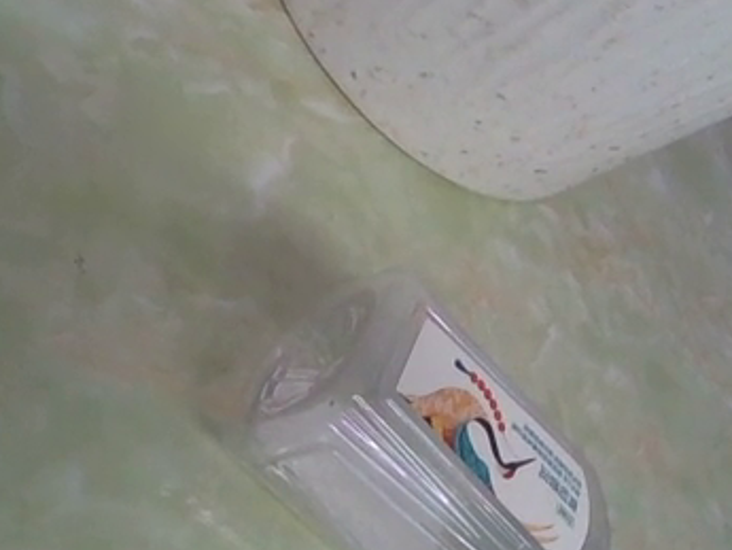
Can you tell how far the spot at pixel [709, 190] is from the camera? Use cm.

52.5

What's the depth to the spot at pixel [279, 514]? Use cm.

24.3

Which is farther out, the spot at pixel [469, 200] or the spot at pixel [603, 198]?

spot at pixel [603, 198]

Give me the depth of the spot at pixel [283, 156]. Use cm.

29.7

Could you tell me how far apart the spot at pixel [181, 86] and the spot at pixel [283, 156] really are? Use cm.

4.4

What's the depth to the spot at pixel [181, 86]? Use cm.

27.8

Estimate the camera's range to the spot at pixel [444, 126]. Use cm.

31.9

